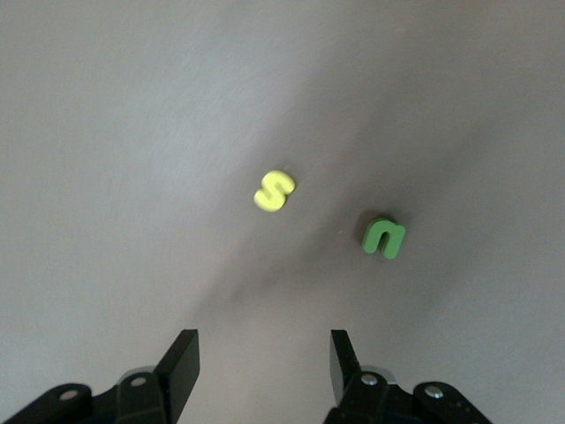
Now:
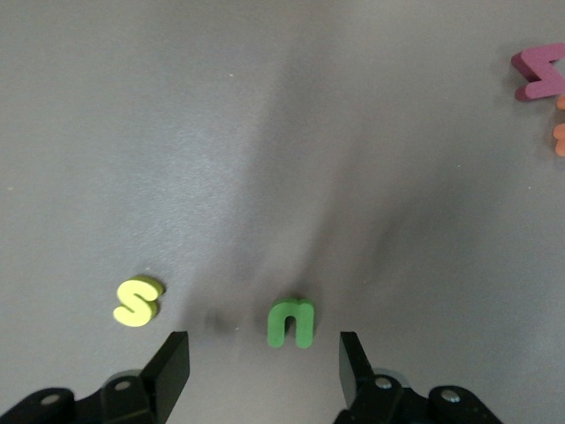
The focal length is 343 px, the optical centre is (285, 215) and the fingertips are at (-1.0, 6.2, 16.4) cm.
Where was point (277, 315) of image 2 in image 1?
[377, 229]
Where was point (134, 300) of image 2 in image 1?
[273, 190]
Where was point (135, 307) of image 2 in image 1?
[273, 195]
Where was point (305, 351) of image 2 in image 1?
[386, 261]
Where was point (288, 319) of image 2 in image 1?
[384, 234]
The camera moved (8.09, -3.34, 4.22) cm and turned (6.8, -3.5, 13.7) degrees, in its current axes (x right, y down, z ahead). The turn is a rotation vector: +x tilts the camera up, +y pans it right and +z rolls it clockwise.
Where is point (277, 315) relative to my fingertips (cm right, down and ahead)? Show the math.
In image 1: (377, 229)
Lens distortion: small
Corrected for the turn = (377, 229) rotated by (-6.8, 3.5, -13.7) degrees = (406, 245)
Parallax in x = 406 − 277 = 129 px
Pixels from centre = 406 − 285 = 121 px
Depth = (focal length × move right − pixels from centre × move ahead) / parallax = (343 × 8.09 − 121 × 4.22) / 129 = (2774.87 − 510.62) / 129 = 2264.25 / 129 = 17.6 cm
Right of the camera = (x − centre x) × depth / focal length = (277 − 285) × 17.6 / 343 = -0.4 cm
Down from the camera = (y − centre y) × depth / focal length = (315 − 215) × 17.6 / 343 = 5.1 cm
From the fingertips = (right, down, depth) − fingertips = (-0.4, 5.1, 17.6) − (-1.0, 6.2, 16.4) = (0.6, -1.1, 1.2) cm
Between the fingers? maybe
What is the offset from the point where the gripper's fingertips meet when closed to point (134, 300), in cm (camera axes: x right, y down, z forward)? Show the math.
In image 1: (273, 190)
Lens distortion: small
Corrected for the turn = (273, 190) rotated by (-6.8, 3.5, -13.7) degrees = (293, 231)
Parallax in x = 293 − 134 = 159 px
Pixels from centre = 293 − 285 = 8 px
Depth = (focal length × move right − pixels from centre × move ahead) / parallax = (343 × 8.09 − 8 × 4.22) / 159 = (2774.87 − 33.76) / 159 = 2741.11 / 159 = 17.2 cm
Right of the camera = (x − centre x) × depth / focal length = (134 − 285) × 17.2 / 343 = -7.6 cm
Down from the camera = (y − centre y) × depth / focal length = (300 − 215) × 17.2 / 343 = 4.3 cm
From the fingertips = (right, down, depth) − fingertips = (-7.6, 4.3, 17.2) − (-1.0, 6.2, 16.4) = (-6.6, -1.9, 0.8) cm
Between the fingers? no
